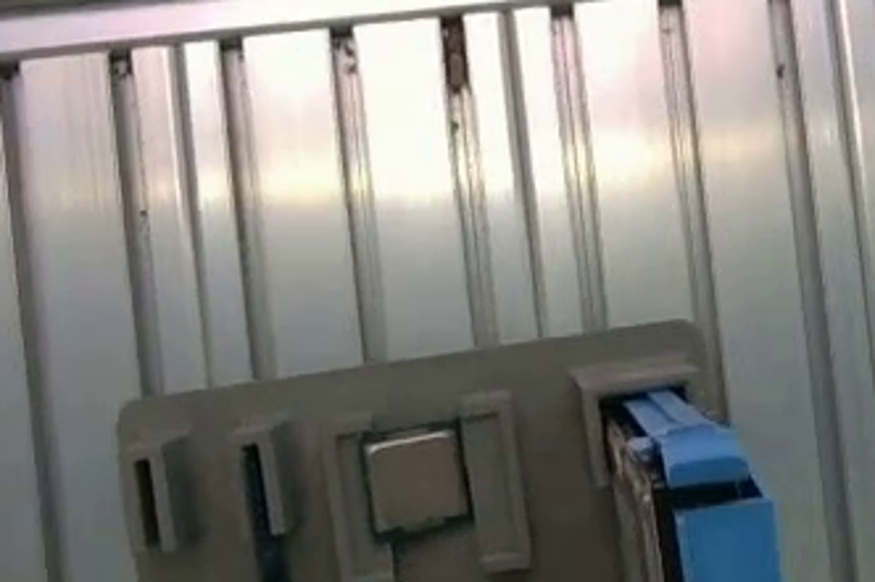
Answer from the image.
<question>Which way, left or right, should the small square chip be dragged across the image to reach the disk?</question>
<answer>Right</answer>
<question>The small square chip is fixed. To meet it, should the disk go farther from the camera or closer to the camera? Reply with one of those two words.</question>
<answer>Farther</answer>
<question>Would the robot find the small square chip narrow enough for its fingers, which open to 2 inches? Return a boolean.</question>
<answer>True</answer>
